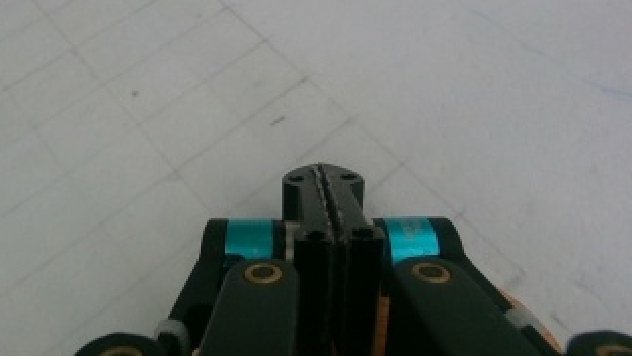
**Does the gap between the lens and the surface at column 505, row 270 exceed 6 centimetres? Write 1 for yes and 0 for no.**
1

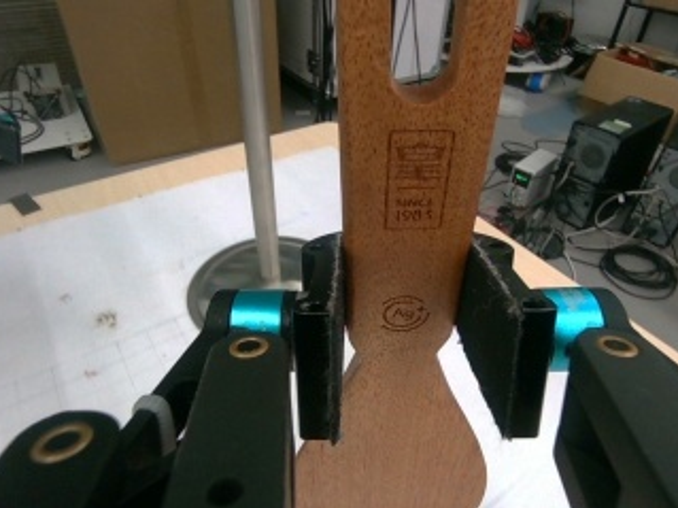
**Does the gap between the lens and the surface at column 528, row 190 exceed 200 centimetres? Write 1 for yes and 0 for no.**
0

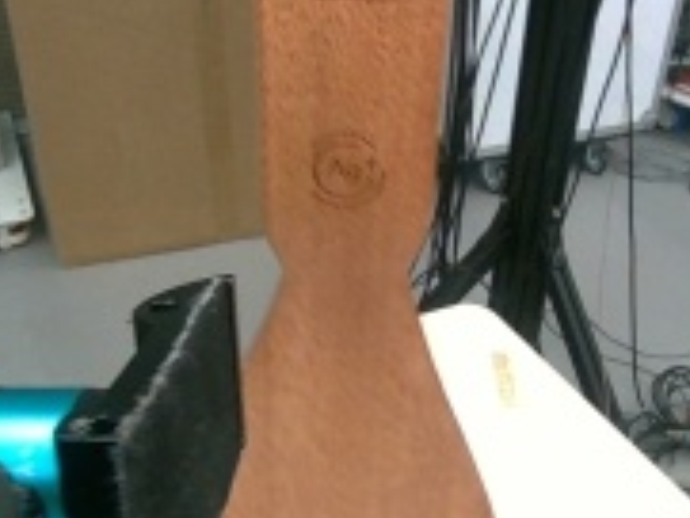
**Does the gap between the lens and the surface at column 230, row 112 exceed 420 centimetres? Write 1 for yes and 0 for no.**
0

